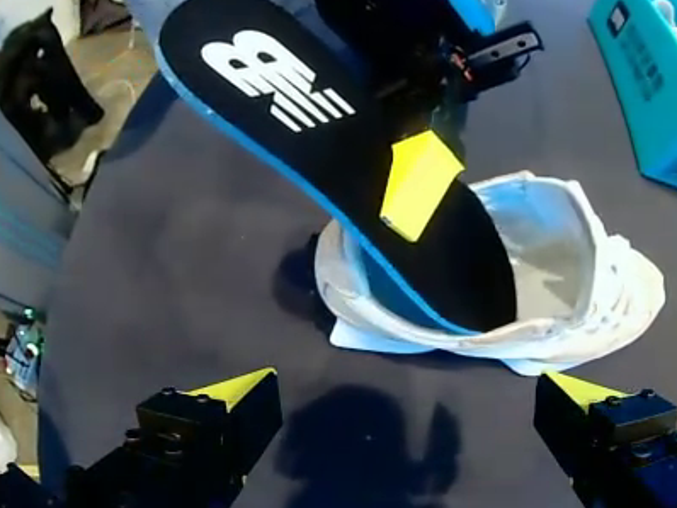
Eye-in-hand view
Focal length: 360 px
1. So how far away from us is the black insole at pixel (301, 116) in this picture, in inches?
around 4.6 in
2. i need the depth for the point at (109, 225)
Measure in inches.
around 13.0 in
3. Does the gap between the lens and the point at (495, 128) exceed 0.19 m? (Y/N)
Y
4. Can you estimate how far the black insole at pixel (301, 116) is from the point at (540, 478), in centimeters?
around 30.3 cm
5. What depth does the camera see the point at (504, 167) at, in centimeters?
around 31.5 cm
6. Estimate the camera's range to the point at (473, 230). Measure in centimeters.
around 18.3 cm
